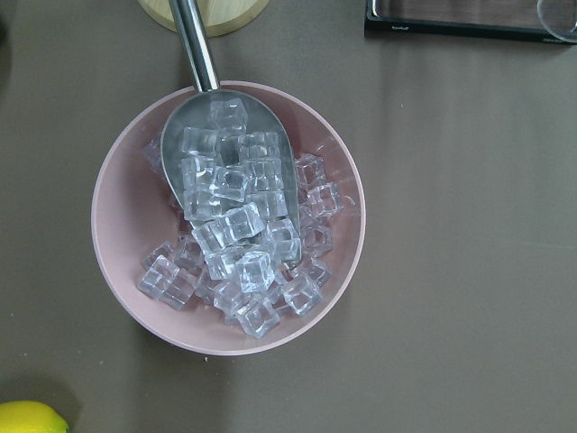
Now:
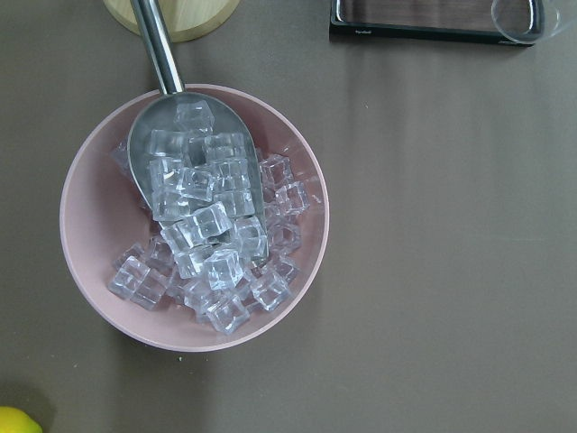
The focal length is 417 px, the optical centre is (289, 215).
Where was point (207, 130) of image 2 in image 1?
[241, 128]
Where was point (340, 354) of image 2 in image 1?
[369, 360]
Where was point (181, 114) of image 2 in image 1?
[215, 111]
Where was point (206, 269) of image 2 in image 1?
[238, 271]
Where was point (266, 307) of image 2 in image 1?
[297, 311]
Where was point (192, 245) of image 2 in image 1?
[224, 246]
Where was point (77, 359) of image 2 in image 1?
[104, 356]
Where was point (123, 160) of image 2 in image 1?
[155, 157]
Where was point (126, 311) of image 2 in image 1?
[155, 311]
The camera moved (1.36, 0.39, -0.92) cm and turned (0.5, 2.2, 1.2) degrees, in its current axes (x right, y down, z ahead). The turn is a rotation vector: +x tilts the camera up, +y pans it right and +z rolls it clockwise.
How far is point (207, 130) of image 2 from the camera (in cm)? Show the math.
In image 1: (241, 128)
Lens distortion: small
With the camera's turn undone = (241, 128) rotated by (-0.5, -2.2, -1.2) degrees = (223, 133)
Disparity in x = 223 - 207 = 16 px
Pixels from centre = 223 - 289 = -66 px
Depth = (focal length * move right - pixels from centre * move ahead) / disparity = (417 * 1.36 - (-66) * (-0.92)) / 16 = (567.12 - 60.72) / 16 = 506.4 / 16 = 31.6 cm
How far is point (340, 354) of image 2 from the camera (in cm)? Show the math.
In image 1: (369, 360)
Lens distortion: small
With the camera's turn undone = (369, 360) rotated by (-0.5, -2.2, -1.2) degrees = (356, 362)
Disparity in x = 356 - 340 = 16 px
Pixels from centre = 356 - 289 = 67 px
Depth = (focal length * move right - pixels from centre * move ahead) / disparity = (417 * 1.36 - 67 * (-0.92)) / 16 = (567.12 - (-61.64)) / 16 = 628.76 / 16 = 39.3 cm
